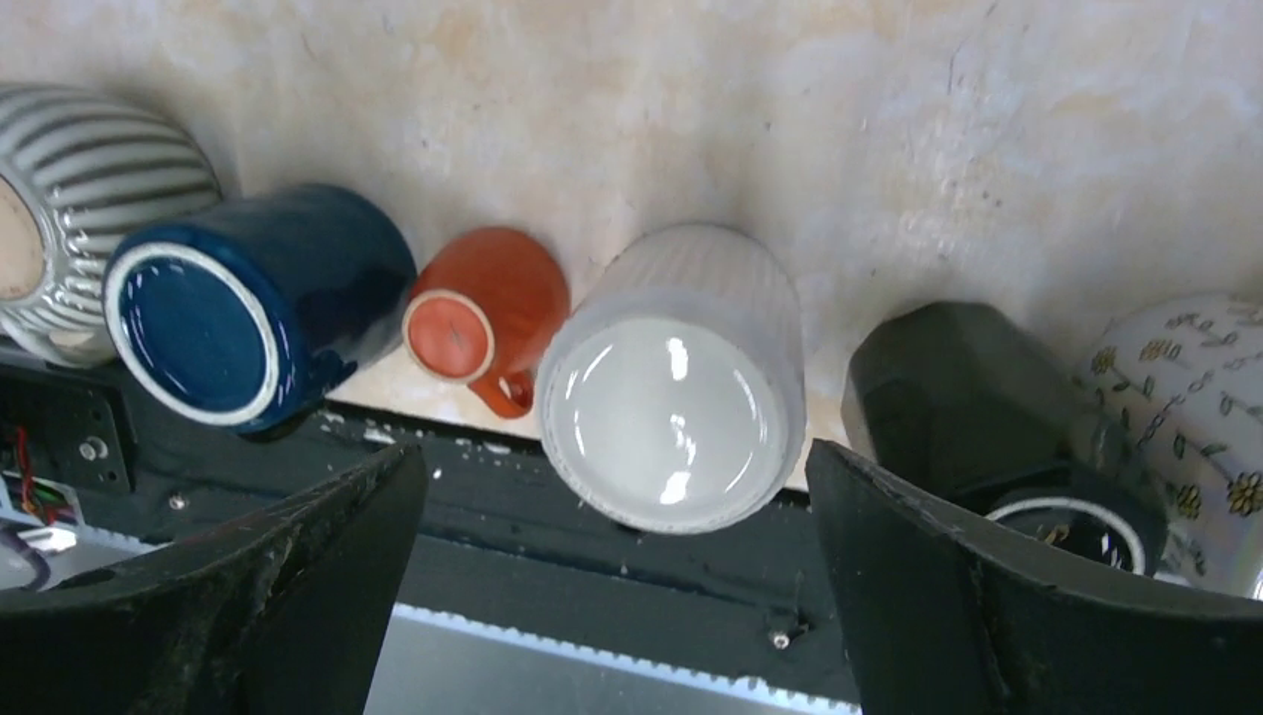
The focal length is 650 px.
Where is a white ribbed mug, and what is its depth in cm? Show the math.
Location: (673, 380)
Opposite edges: (537, 388), (803, 373)
Size in the image = √((803 - 537)² + (388 - 373)²) = 266 px
Physical size ≈ 8.0 cm
Depth = focal length · physical size / size in the image = 650 · 8.0 / 266 = 19.5 cm
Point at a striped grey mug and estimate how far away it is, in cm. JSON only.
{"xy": [82, 194], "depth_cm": 24.0}
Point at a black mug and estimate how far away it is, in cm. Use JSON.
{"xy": [983, 404], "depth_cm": 18.7}
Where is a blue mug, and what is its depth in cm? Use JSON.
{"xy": [239, 306], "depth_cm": 22.2}
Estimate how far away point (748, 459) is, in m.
0.192
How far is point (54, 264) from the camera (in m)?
0.243
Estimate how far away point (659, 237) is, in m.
0.259
